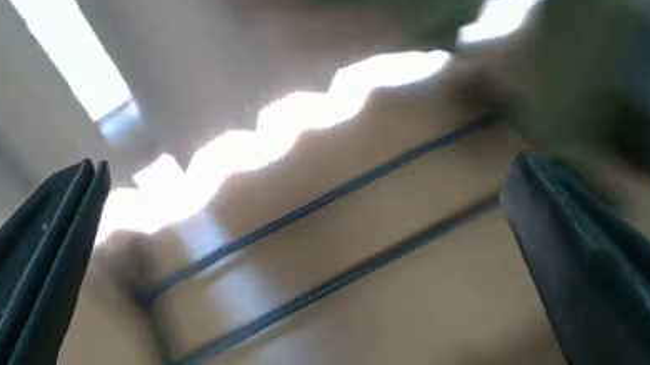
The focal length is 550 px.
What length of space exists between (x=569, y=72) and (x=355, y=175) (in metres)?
0.471

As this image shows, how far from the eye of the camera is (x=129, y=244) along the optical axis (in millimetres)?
999

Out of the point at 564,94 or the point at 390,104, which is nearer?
the point at 564,94

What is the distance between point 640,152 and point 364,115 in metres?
0.470

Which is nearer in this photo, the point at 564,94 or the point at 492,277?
the point at 564,94

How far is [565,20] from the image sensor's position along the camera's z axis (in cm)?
56.8

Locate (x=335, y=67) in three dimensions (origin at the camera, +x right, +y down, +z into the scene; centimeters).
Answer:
(1.6, -21.9, 104.4)

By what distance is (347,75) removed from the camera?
1.072m

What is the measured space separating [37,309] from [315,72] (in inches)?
36.70

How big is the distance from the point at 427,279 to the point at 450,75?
1.489 ft

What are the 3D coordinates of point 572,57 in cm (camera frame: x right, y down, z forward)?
(25.3, -12.9, 59.4)

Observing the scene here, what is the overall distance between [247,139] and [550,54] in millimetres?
580

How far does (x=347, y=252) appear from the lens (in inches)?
36.74

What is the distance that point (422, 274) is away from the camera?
35.31 inches

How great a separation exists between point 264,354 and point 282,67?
50.0cm

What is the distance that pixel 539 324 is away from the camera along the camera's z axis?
83.1cm

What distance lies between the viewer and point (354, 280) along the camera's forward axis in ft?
2.968

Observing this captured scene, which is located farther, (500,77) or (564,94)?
(500,77)

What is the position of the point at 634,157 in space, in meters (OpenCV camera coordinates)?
(0.481, -0.039, 0.906)

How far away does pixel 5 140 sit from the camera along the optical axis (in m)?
0.769

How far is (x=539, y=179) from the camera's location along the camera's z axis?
171 mm
